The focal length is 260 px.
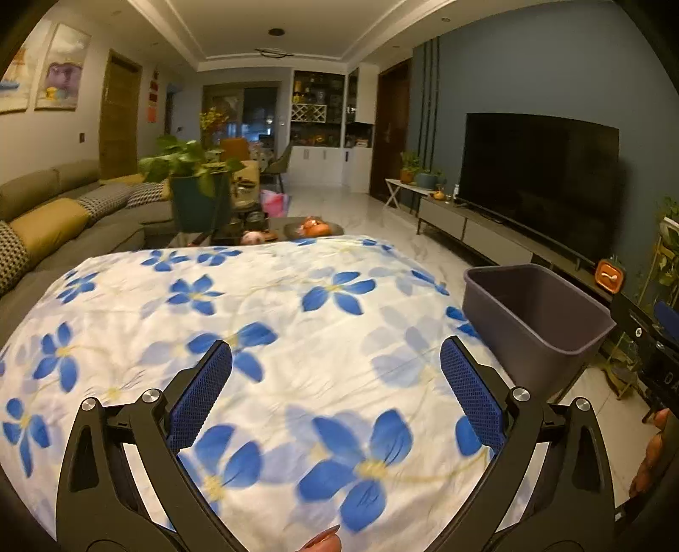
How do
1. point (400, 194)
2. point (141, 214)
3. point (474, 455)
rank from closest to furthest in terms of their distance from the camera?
1. point (474, 455)
2. point (141, 214)
3. point (400, 194)

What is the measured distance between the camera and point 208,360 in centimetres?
8.9

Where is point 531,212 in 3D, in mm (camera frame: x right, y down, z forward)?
(1326, -403, 1366)

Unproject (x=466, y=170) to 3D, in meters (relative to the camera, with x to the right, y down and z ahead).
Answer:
(1.128, -0.877, 1.932)

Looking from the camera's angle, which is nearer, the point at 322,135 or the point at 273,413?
the point at 273,413

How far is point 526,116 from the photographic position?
119.2 cm

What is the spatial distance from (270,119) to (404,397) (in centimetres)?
503.1

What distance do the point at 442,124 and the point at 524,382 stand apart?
2.88 metres

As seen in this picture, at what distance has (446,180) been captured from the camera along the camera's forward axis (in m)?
2.44

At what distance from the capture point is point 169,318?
265 millimetres

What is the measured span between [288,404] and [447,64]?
10.513 feet

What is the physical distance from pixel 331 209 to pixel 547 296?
2.85 metres

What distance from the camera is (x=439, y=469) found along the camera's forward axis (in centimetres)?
13.6

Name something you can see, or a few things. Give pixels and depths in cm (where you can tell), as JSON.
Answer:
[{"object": "bin", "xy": [535, 323], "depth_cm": 39.4}, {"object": "sofa", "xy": [63, 212]}, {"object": "potted plant", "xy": [195, 186], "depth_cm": 52.9}, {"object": "cloth", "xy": [296, 339], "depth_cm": 26.2}]

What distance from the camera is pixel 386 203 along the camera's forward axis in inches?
130.59

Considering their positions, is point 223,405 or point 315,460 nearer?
point 315,460

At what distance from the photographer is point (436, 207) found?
2.07 meters

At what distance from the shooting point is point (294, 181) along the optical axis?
4619 mm
